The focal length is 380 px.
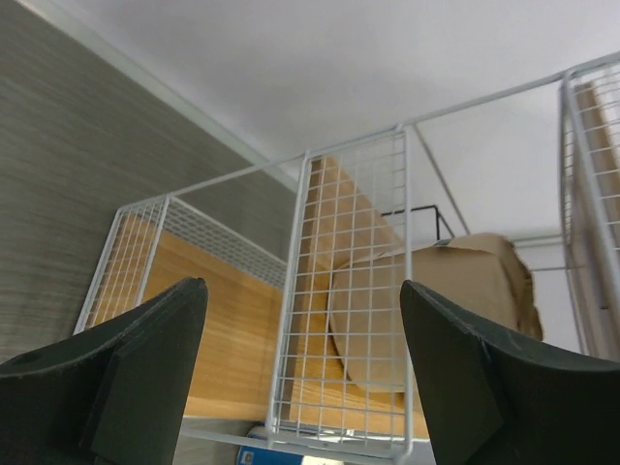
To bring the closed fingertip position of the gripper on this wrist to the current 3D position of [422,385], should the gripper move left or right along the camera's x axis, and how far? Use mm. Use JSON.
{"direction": "right", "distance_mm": 38}

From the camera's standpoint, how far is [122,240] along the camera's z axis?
39.2cm

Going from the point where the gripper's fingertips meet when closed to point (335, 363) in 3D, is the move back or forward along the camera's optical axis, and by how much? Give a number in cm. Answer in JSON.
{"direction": "forward", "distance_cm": 10.5}

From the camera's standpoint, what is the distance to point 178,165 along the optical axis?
0.480 meters

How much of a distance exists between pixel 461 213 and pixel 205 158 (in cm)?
59.4

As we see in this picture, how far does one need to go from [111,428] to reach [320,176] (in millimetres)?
224

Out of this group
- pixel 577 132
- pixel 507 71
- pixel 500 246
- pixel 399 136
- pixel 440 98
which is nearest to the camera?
pixel 577 132

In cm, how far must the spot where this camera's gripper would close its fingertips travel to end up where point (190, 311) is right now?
4.4

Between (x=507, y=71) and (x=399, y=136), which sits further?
(x=507, y=71)

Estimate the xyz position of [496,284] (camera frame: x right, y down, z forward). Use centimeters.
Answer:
(10.2, 2.7, 20.8)

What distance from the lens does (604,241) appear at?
16.6 centimetres

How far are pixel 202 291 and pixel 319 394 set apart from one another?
13.0cm

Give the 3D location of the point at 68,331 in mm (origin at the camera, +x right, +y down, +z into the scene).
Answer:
(-222, 89, 344)

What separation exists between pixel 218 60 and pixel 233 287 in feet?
0.947

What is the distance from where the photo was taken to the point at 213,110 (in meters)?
0.544

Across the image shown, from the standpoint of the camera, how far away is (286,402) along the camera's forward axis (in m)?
0.211

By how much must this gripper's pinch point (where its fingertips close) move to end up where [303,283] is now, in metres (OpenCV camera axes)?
(-0.001, 0.013, 0.097)

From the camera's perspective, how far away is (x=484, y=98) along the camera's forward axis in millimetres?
228

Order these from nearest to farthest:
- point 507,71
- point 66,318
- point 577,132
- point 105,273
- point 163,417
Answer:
point 163,417
point 577,132
point 66,318
point 105,273
point 507,71

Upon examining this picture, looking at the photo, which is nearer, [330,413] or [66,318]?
[330,413]

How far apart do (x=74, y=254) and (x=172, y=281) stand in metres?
0.109

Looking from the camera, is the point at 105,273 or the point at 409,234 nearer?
the point at 409,234

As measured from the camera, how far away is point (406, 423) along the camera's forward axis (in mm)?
177

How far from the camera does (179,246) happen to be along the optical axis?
0.451m

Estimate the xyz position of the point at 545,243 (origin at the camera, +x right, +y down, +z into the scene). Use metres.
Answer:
(0.585, 0.022, 0.939)

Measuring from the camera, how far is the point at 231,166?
0.563 meters

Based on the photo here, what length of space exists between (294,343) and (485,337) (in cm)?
15.8
